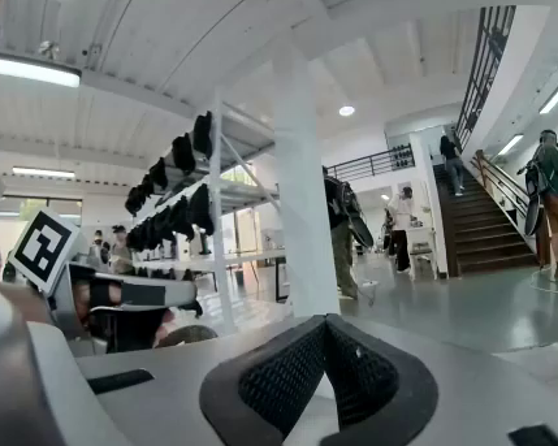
Give me the direct distance from point (420,51) to point (440,90). I need it in cm. Just the number. 176
Give me the direct distance from point (401,280) to point (468,281). I need it in cm. Just the number. 98
Give me the direct distance from point (467,306) to point (390,209). I need it in cm. Just the number. 217
i need the depth for point (489,252)
I need it in cm. Just the number. 180
depth of point (468,281)
I need it in cm. Just the number. 159
